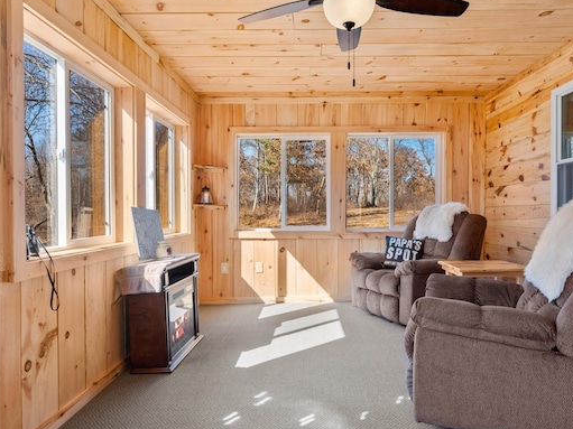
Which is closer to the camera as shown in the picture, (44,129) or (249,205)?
(44,129)

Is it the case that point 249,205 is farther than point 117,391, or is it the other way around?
point 249,205

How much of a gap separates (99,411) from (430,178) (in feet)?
12.7

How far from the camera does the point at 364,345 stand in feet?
8.98

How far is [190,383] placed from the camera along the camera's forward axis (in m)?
2.23

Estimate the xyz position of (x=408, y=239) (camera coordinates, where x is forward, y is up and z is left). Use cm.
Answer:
(367, -27, -134)

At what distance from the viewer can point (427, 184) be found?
4161mm

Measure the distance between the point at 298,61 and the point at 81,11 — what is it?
171 cm

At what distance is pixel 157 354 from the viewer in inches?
94.5

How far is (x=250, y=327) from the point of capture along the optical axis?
10.7ft

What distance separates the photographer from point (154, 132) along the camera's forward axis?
11.0 feet

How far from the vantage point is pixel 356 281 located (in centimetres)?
366

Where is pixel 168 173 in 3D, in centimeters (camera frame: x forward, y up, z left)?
(373, 44, 123)

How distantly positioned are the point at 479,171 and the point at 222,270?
333 cm

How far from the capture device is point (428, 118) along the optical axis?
13.2 ft

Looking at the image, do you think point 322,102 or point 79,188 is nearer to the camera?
point 79,188

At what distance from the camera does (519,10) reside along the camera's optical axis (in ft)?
7.40

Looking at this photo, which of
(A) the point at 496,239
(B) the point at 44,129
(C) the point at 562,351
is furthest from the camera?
(A) the point at 496,239

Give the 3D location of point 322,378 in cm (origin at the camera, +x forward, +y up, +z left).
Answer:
(223, -107, -24)

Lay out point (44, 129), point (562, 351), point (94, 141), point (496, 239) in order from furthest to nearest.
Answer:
point (496, 239)
point (94, 141)
point (44, 129)
point (562, 351)

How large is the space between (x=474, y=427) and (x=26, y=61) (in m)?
2.84

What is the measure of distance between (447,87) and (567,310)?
3.13 m

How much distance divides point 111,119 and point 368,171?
2773 mm
